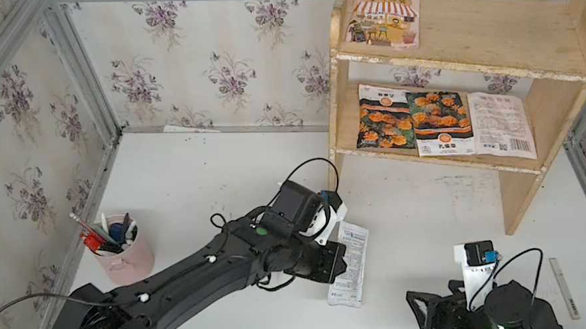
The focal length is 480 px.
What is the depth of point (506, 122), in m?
0.945
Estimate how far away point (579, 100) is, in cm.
73.8
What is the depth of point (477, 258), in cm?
64.1
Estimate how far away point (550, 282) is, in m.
0.963
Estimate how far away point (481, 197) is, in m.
1.099
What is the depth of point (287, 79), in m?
1.159
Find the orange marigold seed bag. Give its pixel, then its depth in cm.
(443, 126), 94.0 cm
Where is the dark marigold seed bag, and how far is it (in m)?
(385, 119), 0.942 m
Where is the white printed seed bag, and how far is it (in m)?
(500, 125), 0.932 m
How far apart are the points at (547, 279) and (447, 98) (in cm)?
41.4
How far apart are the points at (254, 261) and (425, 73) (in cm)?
74.7
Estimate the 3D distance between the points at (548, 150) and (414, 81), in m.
0.430
